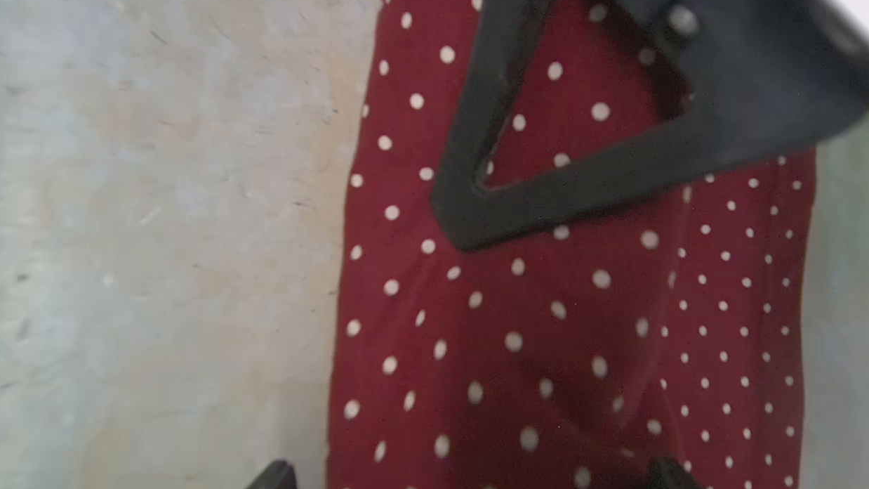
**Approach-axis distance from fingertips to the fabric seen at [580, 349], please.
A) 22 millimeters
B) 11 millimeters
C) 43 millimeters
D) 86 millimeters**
B) 11 millimeters

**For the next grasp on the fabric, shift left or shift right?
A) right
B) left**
A) right

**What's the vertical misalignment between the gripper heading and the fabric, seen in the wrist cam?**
16 millimeters up.

